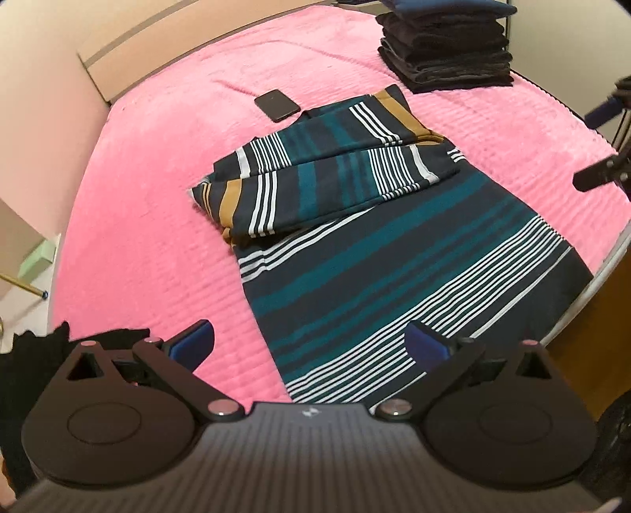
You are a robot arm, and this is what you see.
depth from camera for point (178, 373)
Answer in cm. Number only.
7.2
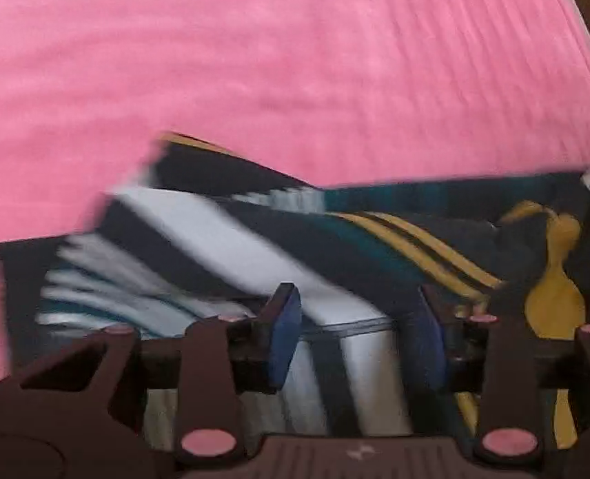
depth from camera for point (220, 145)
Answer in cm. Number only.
26.2
